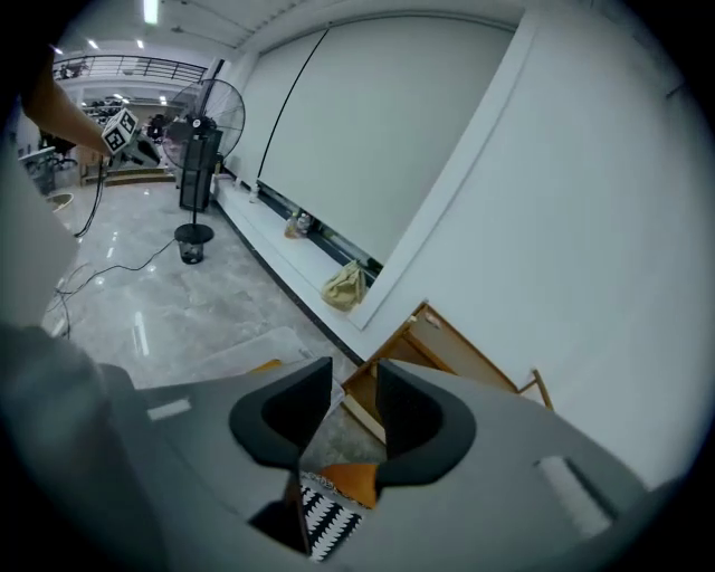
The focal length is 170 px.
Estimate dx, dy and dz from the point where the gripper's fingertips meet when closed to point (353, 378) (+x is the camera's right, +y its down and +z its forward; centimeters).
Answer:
(-0.6, 44.1, 68.6)

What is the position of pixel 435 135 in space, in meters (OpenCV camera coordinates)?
(0.425, -0.784, 0.693)

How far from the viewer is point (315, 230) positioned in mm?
1578

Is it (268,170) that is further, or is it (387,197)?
(268,170)

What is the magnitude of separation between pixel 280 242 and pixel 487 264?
4.497 ft

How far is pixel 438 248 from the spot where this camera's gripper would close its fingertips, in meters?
0.729

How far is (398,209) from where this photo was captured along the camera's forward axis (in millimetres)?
917

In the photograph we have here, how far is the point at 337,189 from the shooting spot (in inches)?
42.68

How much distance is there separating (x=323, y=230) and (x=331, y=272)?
56.6 centimetres

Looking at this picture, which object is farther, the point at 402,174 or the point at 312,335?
the point at 312,335

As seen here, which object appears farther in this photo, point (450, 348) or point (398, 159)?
point (398, 159)

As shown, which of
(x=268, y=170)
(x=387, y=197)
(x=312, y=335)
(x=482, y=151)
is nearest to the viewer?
(x=482, y=151)

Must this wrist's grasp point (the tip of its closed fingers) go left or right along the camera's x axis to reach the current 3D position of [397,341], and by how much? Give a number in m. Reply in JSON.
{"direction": "right", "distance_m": 0.163}

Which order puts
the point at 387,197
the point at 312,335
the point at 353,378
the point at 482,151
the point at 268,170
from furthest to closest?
1. the point at 268,170
2. the point at 312,335
3. the point at 387,197
4. the point at 353,378
5. the point at 482,151

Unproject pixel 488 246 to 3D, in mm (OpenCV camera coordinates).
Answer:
(547, -144, 586)

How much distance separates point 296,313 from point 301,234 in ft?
2.206

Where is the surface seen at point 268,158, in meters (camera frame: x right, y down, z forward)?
(-0.893, -1.261, 1.389)

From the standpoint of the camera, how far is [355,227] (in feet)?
3.572

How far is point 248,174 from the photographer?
5.356 ft

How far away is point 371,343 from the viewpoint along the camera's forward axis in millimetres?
1008

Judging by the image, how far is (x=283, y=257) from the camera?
126.7 centimetres

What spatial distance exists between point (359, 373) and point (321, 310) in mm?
543

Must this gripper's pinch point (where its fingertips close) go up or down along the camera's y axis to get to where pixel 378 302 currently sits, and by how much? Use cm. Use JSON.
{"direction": "down", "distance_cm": 6.1}

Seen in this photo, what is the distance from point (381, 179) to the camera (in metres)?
0.917

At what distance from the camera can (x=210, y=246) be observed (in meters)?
1.338

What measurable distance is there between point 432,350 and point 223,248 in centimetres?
188.4

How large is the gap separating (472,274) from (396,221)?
511 millimetres
